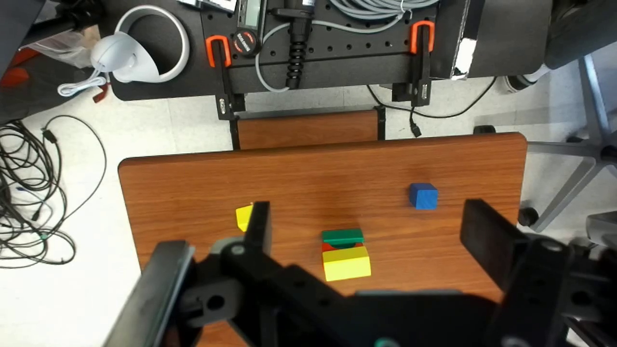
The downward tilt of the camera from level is 73°.
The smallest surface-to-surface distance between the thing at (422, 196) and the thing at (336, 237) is 8.5 centimeters.
